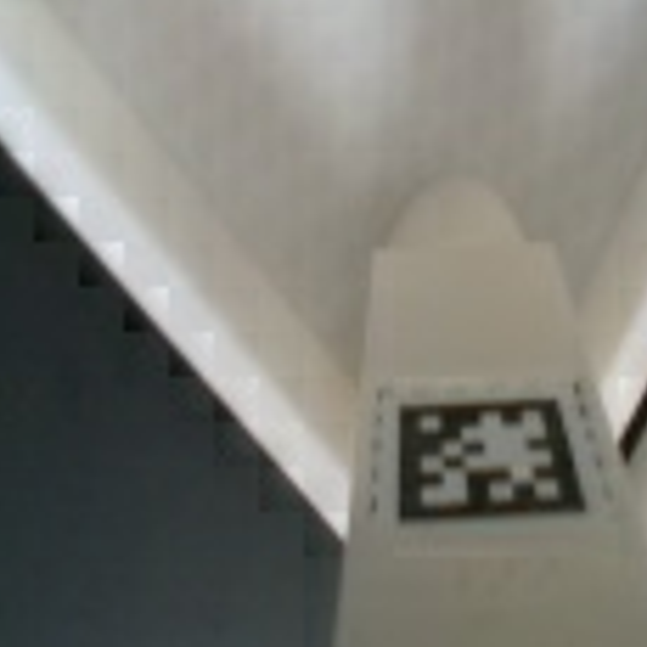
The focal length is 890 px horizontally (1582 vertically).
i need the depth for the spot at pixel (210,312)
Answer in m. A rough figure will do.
0.16 meters.
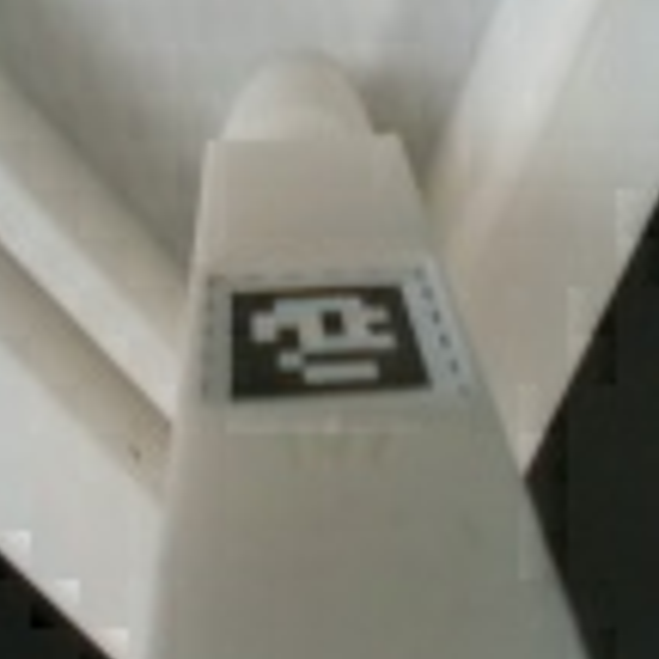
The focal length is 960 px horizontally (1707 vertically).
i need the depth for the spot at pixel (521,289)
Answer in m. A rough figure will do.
0.17 meters.
